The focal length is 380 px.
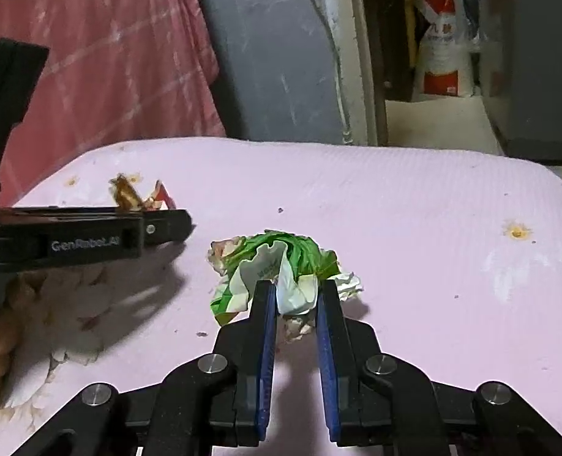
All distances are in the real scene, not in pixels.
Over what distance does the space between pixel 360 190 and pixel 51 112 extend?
35.3cm

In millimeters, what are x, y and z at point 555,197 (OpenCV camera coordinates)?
(160, -14, 177)

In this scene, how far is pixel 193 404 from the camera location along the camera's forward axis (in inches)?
2.60

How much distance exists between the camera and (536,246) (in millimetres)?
151

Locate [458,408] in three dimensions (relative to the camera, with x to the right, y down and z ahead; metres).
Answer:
(0.036, 0.038, 0.065)

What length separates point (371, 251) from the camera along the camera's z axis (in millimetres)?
181

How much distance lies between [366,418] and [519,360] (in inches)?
3.50

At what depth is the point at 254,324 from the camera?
94 millimetres

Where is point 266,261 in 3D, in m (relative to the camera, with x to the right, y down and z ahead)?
(-0.005, 0.012, 0.130)

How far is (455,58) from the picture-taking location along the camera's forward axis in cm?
125.7

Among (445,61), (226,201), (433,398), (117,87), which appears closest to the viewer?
(433,398)

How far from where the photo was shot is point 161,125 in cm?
52.2

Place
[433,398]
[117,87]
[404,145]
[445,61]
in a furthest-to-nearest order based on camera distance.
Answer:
[445,61]
[404,145]
[117,87]
[433,398]

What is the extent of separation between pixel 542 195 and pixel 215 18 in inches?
24.67

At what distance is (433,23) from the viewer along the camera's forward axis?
1.21 m

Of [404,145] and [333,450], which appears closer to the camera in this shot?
[333,450]

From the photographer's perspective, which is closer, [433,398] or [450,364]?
[433,398]

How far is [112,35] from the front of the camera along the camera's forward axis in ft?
1.32

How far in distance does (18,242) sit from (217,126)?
541mm

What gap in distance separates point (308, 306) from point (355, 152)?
0.17m

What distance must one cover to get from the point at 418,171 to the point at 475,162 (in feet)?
0.13

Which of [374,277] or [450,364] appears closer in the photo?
[450,364]

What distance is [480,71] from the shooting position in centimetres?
119.0
